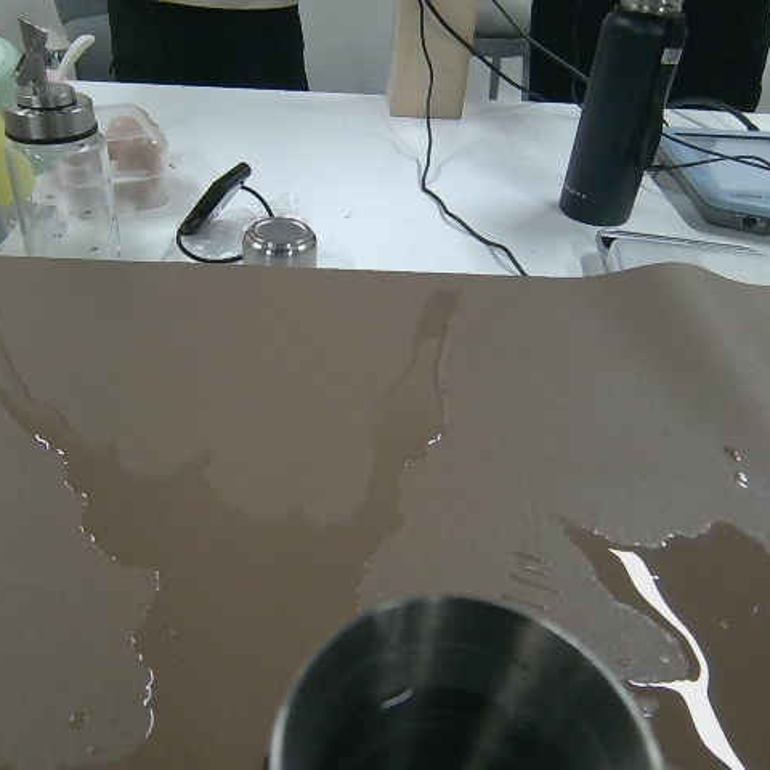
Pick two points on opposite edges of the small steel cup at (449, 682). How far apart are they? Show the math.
Actual span ≈ 4.2 cm
Opposite edges: (295, 682), (618, 682)
Span in pixels = 618 - 295 = 323 px
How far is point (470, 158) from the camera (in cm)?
85.9
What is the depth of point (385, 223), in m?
0.714
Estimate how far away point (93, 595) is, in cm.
24.2
